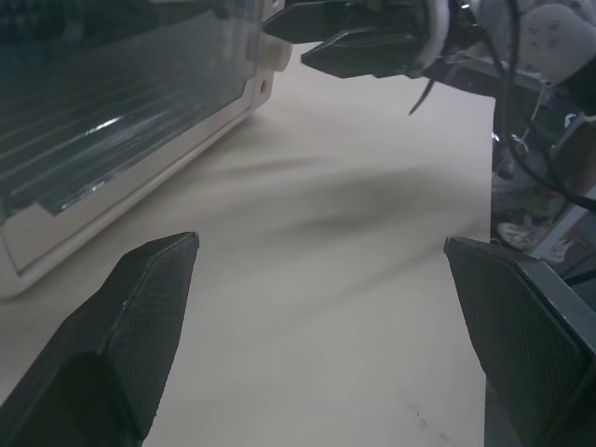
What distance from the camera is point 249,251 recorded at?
23.1cm

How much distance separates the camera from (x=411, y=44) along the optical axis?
240mm

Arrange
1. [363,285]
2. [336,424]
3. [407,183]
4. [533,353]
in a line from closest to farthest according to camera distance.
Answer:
[533,353] < [336,424] < [363,285] < [407,183]

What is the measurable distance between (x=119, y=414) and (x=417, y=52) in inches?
10.20

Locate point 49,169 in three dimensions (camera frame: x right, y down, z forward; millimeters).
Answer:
(-117, -26, 172)

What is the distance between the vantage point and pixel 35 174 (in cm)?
16.6

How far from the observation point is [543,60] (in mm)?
268

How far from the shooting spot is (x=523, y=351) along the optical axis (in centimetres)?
6.8

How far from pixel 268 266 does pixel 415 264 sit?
0.328 feet

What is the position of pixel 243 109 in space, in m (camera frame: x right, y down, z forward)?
(-0.048, -0.101, 0.320)

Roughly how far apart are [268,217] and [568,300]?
0.679 ft

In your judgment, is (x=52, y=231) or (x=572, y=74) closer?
(x=52, y=231)

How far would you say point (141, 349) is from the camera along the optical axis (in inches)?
2.61

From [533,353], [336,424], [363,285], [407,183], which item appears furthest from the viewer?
[407,183]

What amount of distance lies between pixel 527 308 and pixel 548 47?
0.277 meters

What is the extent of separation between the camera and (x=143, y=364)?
6.7 cm

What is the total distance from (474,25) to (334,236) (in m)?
0.176

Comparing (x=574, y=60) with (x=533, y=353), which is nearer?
(x=533, y=353)

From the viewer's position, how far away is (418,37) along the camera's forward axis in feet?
0.783

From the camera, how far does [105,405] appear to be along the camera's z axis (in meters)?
0.061

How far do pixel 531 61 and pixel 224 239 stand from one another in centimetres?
26.0

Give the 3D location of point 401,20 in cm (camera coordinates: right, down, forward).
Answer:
(6.8, -13.5, 23.9)
